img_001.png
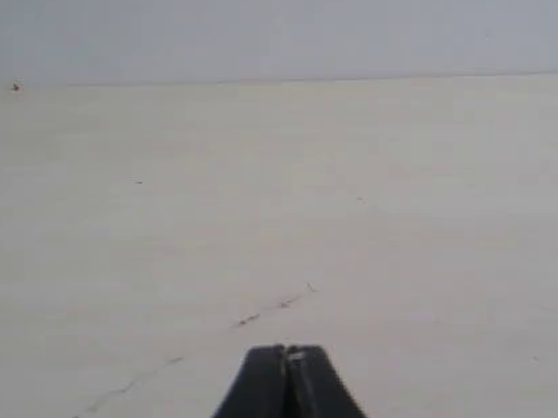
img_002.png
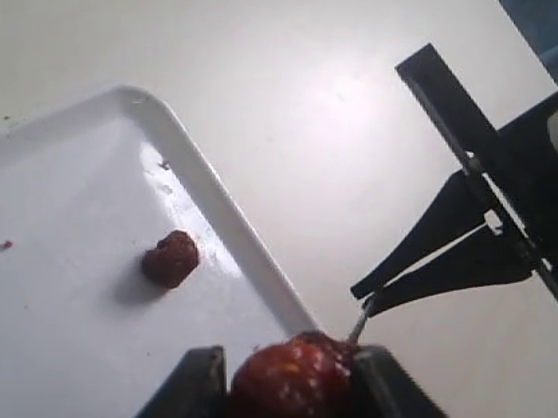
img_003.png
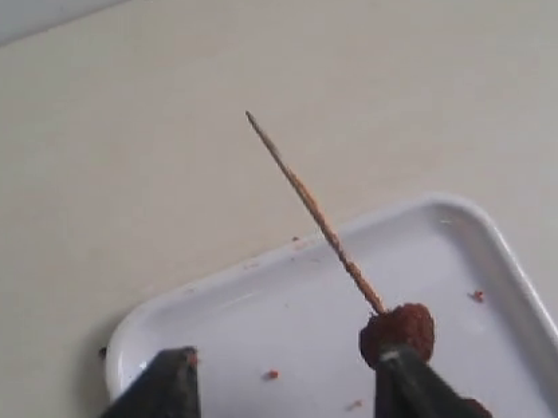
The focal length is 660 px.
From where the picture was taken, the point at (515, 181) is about 35.1 cm away.
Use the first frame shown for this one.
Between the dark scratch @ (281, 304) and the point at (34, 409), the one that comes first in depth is the point at (34, 409).
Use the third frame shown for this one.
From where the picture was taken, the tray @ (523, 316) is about 31.8 cm away.
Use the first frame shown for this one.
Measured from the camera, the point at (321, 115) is 61.7 cm away.
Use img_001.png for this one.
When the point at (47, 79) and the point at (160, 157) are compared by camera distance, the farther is the point at (47, 79).
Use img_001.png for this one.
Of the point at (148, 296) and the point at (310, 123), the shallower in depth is the point at (148, 296).
